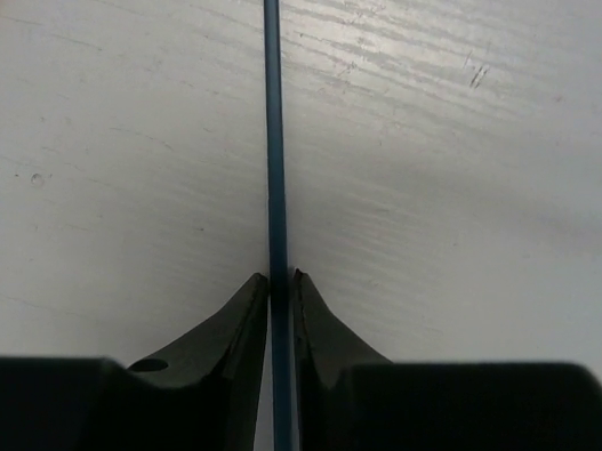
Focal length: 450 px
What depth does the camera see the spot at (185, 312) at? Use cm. 14.6 cm
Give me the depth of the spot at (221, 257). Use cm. 14.2 cm
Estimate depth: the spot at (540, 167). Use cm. 13.6 cm
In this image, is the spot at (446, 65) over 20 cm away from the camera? no
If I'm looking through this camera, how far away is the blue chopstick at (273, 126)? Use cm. 13.3 cm
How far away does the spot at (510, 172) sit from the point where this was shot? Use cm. 13.6 cm
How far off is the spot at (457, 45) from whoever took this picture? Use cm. 12.9 cm
